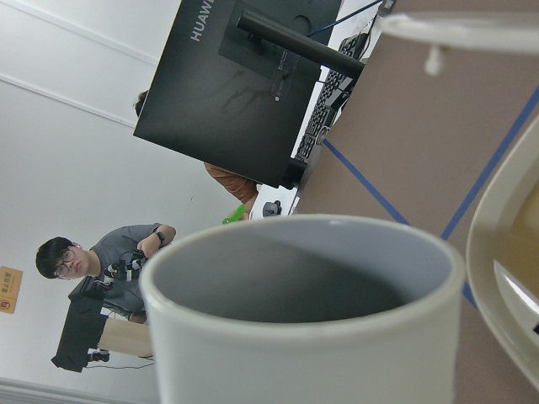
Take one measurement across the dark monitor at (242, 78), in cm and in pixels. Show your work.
True size ≈ 31.8 cm
Edge pixels: (160, 60), (311, 94)
Size in the image = √((311 - 160)² + (94 - 60)²) = 155 px
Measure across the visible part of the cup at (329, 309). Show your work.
True size ≈ 8.0 cm
Edge pixels: (146, 309), (459, 309)
Size in the image = 459 - 146 = 313 px
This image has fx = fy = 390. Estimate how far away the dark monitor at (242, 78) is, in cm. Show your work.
Depth = focal length · true size / size in the image = 390 · 31.8 / 155 = 80.0 cm
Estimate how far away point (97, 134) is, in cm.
253.8
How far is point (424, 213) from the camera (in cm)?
43.1
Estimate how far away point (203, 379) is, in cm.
8.0
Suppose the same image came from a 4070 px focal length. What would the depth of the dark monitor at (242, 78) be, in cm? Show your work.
Depth = focal length · true size / size in the image = 4070 · 31.8 / 155 = 835.0 cm
